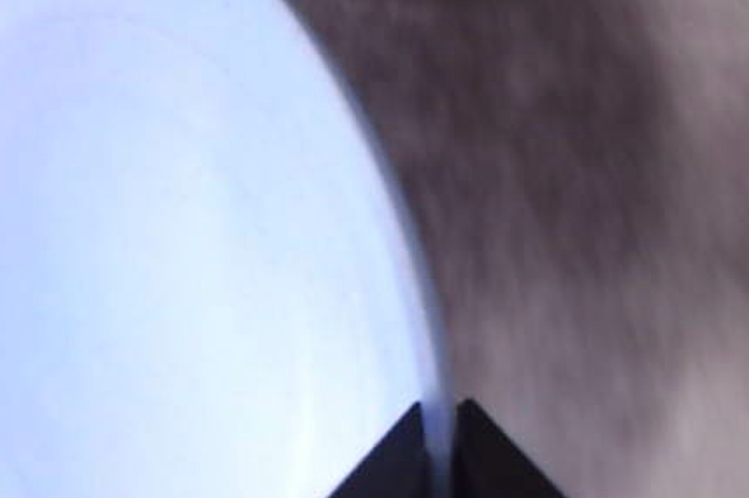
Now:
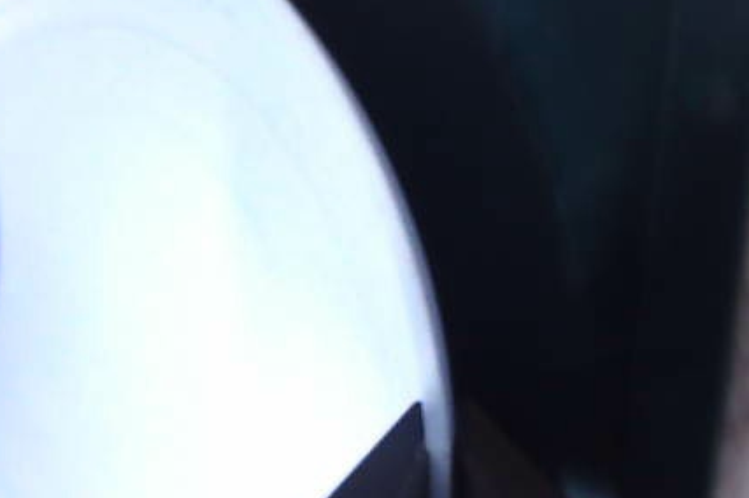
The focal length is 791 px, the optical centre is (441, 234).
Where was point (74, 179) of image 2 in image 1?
out of view
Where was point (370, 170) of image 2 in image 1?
moved
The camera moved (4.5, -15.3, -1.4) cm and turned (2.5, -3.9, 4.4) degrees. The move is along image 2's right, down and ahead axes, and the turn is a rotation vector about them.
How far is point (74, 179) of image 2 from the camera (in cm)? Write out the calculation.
Same point in image 1: out of view, so can't triangulate
Estimated depth ≈ 16.4 cm
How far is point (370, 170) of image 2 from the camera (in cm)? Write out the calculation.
Same point in image 1: it moved, so can't triangulate
Estimated depth ≈ 10.2 cm
